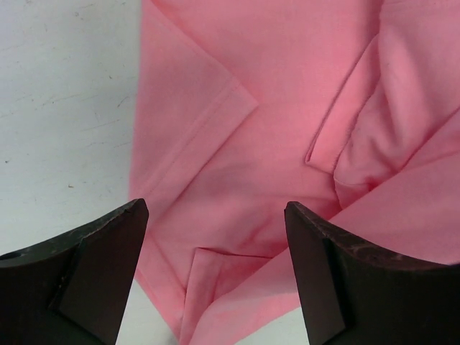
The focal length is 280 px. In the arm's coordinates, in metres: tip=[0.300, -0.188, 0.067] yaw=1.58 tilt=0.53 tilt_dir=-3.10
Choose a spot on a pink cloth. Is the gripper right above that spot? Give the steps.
Pink cloth: at (320, 104)
Going straight down, the gripper lands at: (218, 175)
Offset right in the picture ≈ 0.063 m
Offset up in the picture ≈ 0.048 m
Picture right, in the arm's axes = (cos(yaw), sin(yaw)) = (cos(1.58), sin(1.58)) = (-0.009, 1.000)
Picture up, in the arm's axes = (-sin(yaw), cos(yaw)) = (-1.000, -0.009)
Move = offset right × picture right + offset up × picture up = 0.063 × (-0.009, 1.000) + 0.048 × (-1.000, -0.009) = (-0.049, 0.063) m
Target = tip + move = (0.300, -0.188) + (-0.049, 0.063) = (0.251, -0.125) m
Distance to move = √((-0.049)² + 0.063²) = 0.080 m
Lined up (within 0.02 m)? 0.080 ≥ 0.02, so no
